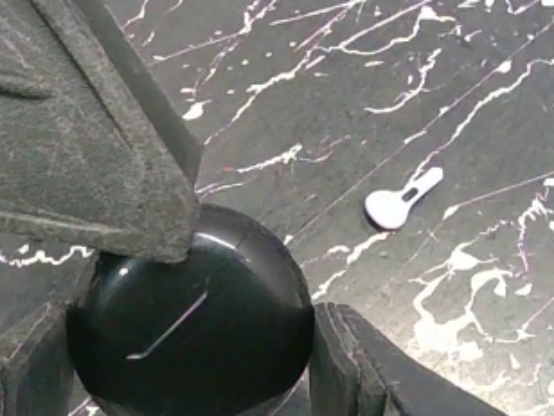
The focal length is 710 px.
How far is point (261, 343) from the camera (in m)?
0.136
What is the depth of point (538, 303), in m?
0.256
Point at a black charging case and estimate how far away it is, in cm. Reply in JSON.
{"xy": [189, 321], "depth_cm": 13.3}
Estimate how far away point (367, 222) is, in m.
0.275
